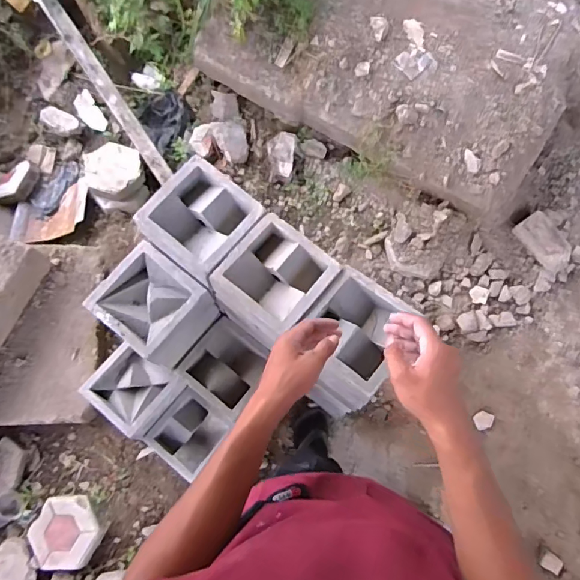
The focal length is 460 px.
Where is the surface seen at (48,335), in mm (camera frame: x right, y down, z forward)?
(-790, 149, 1488)

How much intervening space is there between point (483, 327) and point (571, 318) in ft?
1.009

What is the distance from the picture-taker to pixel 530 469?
147.3 cm

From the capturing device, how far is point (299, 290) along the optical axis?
95.2 centimetres

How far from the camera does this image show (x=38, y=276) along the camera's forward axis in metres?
1.469

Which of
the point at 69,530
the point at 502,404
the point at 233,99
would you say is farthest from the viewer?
the point at 233,99

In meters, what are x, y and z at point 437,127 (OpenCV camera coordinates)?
(0.476, -0.524, 1.484)

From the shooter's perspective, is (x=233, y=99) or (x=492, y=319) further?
(x=233, y=99)

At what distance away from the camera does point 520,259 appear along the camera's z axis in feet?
5.351

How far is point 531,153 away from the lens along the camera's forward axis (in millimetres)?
1514

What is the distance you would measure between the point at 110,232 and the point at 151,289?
0.756 meters

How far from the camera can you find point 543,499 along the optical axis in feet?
4.687

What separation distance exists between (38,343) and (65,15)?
1.196 metres

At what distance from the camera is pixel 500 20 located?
5.092 ft

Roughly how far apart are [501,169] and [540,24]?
53.5cm

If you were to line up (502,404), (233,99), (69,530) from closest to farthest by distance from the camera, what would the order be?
1. (69,530)
2. (502,404)
3. (233,99)

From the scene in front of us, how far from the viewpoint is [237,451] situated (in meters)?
0.496

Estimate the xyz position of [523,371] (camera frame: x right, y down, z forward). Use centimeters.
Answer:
(79.5, 27.7, 155.0)

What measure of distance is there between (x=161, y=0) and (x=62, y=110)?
564 mm

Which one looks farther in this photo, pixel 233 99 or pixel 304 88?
pixel 233 99

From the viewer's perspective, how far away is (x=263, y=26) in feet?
4.803

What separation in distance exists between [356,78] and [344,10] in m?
0.220

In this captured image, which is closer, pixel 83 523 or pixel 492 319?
pixel 83 523
